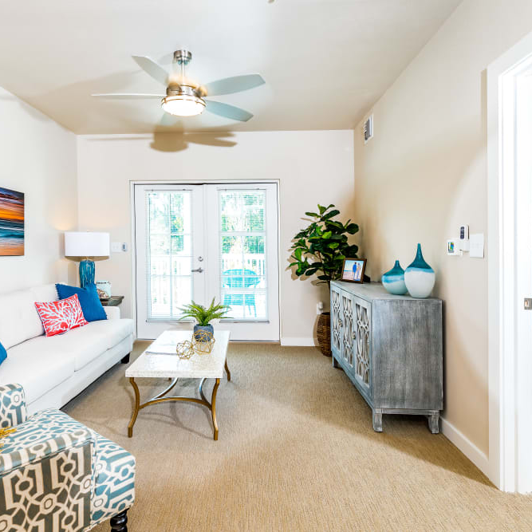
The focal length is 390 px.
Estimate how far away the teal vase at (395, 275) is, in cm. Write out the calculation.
Edges: (396, 260), (396, 295)
True span ≈ 24.4 cm
Span in the image = 295 - 260 = 35 px
Distance from the camera = focal length · true span / span in the image = 390 · 24.4 / 35 = 271.9 cm
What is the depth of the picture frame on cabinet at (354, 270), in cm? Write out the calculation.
Edges: (342, 271), (364, 271)
True span ≈ 22.5 cm
Span in the image = 364 - 342 = 22 px
Distance from the camera = focal length · true span / span in the image = 390 · 22.5 / 22 = 398.9 cm
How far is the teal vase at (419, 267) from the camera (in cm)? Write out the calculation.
Edges: (418, 243), (426, 298)
True span ≈ 35.3 cm
Span in the image = √((426 - 418)² + (298 - 243)²) = 56 px
Distance from the camera = focal length · true span / span in the image = 390 · 35.3 / 56 = 245.8 cm
